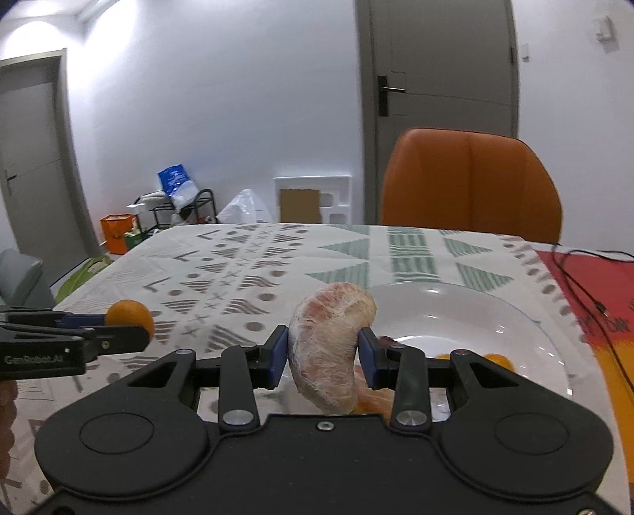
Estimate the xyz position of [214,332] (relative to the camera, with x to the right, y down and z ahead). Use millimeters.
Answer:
(-107, 69, 266)

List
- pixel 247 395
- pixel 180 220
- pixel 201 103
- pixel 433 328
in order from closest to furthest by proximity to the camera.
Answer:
pixel 247 395, pixel 433 328, pixel 201 103, pixel 180 220

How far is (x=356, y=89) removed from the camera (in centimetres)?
139.4

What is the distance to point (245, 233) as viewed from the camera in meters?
0.490

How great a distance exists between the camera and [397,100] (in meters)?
1.375

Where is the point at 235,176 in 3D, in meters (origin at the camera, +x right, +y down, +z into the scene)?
(-0.578, -0.544, 1.773)

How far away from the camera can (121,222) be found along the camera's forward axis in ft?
6.451

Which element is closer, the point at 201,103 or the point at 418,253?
the point at 418,253

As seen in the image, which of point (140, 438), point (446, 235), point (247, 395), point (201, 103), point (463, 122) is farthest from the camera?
point (201, 103)

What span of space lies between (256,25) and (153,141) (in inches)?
42.78

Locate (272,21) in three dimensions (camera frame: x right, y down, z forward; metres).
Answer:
(-0.303, -1.373, 1.258)

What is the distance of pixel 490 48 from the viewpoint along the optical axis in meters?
1.096

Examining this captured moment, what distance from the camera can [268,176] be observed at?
173.5 centimetres

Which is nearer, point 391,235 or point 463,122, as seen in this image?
point 391,235

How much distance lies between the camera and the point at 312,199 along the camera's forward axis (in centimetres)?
169.6

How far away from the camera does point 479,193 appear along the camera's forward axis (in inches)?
25.44

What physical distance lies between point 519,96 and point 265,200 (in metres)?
1.658

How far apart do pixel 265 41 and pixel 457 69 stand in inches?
42.41

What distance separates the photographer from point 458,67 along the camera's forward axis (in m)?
1.203

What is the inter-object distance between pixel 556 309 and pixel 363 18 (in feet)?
5.409

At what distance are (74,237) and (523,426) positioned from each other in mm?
3032

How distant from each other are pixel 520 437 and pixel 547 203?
73.6 centimetres

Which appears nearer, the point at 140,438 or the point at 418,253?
the point at 140,438
